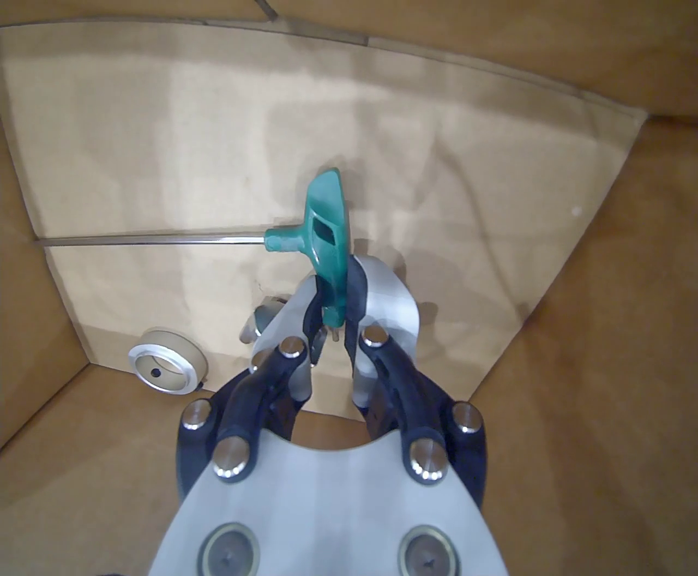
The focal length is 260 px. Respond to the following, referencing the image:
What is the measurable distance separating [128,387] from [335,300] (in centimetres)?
19.0

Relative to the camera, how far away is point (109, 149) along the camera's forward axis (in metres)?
0.11

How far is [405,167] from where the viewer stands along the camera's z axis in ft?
0.35

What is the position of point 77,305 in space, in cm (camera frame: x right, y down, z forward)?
(-18.0, 2.1, 16.8)

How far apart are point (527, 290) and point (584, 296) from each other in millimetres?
24

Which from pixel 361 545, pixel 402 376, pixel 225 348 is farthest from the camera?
pixel 225 348

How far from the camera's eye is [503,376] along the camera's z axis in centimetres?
15.4

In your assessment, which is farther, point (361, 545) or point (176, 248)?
point (176, 248)

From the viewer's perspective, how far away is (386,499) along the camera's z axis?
0.05 meters

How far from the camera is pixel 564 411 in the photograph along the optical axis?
4.25 inches

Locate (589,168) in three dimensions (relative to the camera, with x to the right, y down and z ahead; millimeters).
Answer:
(104, -44, 98)

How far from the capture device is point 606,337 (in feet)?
0.32

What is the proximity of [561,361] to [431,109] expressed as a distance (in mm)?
129

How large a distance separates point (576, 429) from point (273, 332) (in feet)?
0.44

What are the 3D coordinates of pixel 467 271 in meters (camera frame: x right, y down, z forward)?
(0.064, -0.002, 0.128)

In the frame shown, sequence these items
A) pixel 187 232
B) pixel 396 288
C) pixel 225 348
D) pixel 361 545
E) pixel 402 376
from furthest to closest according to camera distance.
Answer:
pixel 225 348 → pixel 187 232 → pixel 396 288 → pixel 402 376 → pixel 361 545

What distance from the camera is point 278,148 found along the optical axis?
108 mm

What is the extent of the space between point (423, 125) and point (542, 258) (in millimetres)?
86

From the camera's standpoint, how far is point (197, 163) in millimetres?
114

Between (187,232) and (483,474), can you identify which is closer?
(483,474)

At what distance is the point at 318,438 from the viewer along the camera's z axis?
0.18m

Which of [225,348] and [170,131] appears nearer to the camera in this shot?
[170,131]

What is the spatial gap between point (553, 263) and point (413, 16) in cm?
12.0
